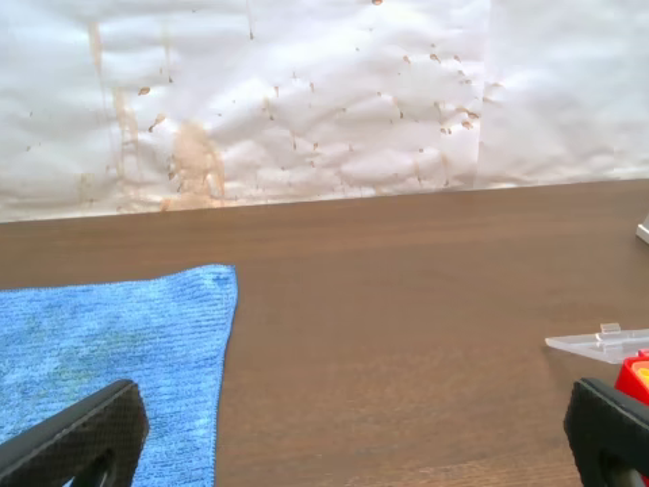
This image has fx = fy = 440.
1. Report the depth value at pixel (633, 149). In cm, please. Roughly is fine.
63 centimeters, roughly.
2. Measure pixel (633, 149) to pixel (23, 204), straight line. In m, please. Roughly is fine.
Best guess: 0.87 meters.
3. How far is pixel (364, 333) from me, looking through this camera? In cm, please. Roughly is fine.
It's about 37 centimeters away.
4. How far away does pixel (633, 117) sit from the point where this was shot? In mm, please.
Its depth is about 604 millimeters.
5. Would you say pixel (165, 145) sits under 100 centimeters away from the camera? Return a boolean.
true
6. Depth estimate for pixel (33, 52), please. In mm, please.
It's roughly 525 millimeters from the lens.
